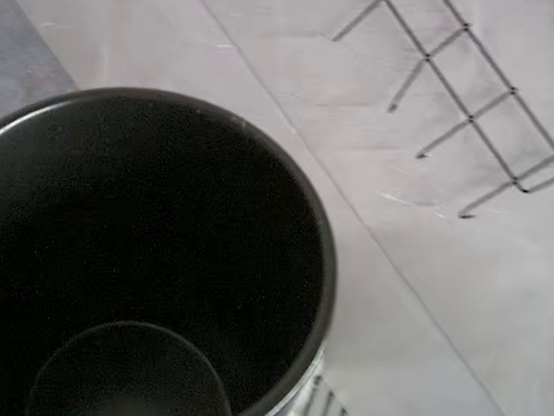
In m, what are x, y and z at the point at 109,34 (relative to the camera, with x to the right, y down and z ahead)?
(-0.236, -0.230, 0.716)

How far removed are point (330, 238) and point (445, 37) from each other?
583 millimetres

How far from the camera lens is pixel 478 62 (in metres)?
0.637

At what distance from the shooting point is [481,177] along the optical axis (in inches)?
26.38

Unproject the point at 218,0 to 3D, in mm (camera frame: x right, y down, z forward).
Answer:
(-80, -238, 673)

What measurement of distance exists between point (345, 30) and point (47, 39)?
0.417m

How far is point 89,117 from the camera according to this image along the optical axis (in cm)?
10.8

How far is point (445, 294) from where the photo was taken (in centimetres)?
72.1

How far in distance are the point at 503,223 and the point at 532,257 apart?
46 millimetres

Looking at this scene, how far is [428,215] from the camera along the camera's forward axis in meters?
0.696

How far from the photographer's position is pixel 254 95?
2.297 feet

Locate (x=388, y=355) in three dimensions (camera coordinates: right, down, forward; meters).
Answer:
(0.138, 0.190, 0.765)

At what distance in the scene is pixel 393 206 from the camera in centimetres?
70.2

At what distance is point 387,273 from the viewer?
0.731m

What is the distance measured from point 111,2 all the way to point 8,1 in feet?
0.464

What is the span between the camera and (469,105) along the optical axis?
0.651 m
